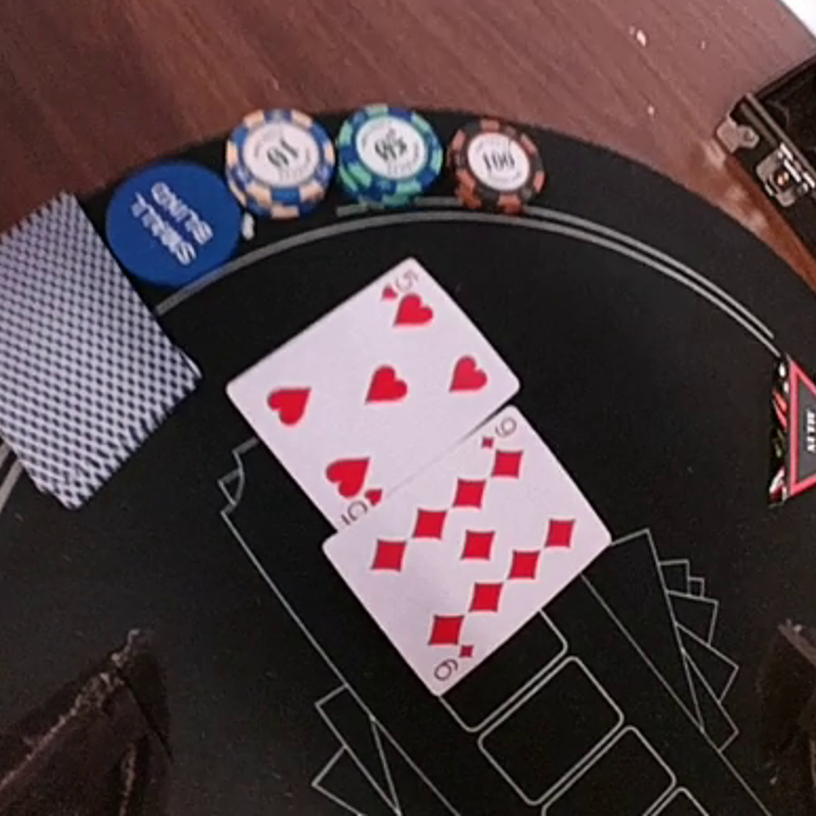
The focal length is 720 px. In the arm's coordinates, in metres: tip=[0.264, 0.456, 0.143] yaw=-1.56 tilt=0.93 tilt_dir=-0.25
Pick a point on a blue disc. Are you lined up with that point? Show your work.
Blue disc: at (176, 216)
Where the gripper would land if it went straight down: (344, 662)
Error right in the image ≈ -0.067 m
Error up in the image ≈ 0.143 m
Image right, in the arm's axes = (cos(yaw), sin(yaw)) = (cos(-1.56), sin(-1.56)) = (0.011, -1.000)
Image up, in the arm's axes = (-sin(yaw), cos(yaw)) = (1.000, 0.011)
Move = error right · image right + error up · image up = -0.067 · (0.011, -1.000) + 0.143 · (1.000, 0.011) = (0.142, 0.069) m
New position = tip + move = (0.264, 0.456) + (0.142, 0.069) = (0.406, 0.525) m
Distance to move = √(0.142² + 0.069²) = 0.158 m
Lined up (within 0.02 m)? 0.158 ≥ 0.02, so no
